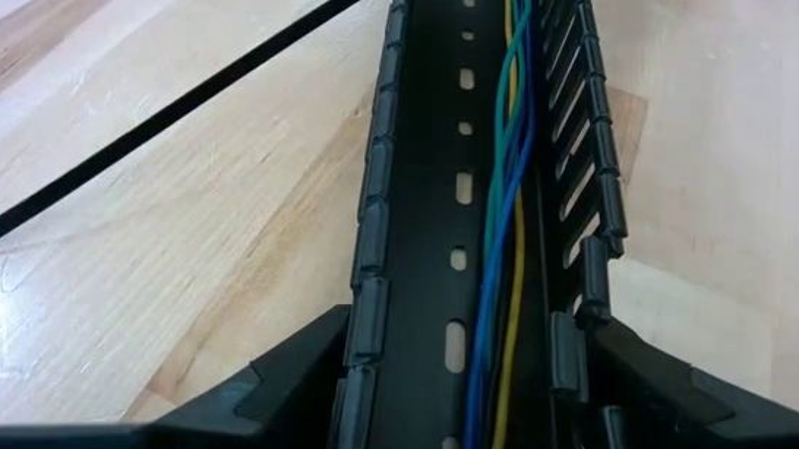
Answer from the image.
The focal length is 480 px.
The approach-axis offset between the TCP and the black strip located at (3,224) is 0.024 metres.
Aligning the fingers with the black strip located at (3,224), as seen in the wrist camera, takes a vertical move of 0.017 metres up.
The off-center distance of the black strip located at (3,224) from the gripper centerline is 0.121 metres left.
